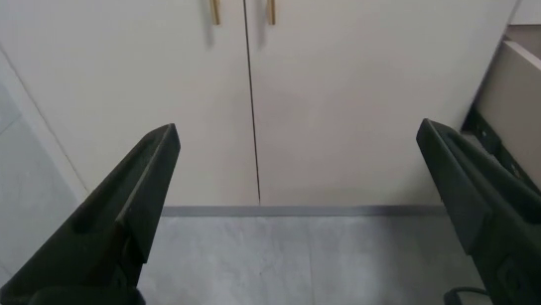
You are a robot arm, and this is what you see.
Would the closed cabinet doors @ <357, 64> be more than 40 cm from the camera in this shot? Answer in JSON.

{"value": true}

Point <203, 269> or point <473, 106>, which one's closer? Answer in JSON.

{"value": "point <473, 106>"}

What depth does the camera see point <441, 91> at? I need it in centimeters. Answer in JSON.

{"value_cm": 58}

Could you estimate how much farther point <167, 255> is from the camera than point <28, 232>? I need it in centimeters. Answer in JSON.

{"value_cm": 22}

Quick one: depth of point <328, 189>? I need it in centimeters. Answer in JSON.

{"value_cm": 77}

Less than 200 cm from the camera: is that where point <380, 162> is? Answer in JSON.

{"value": true}

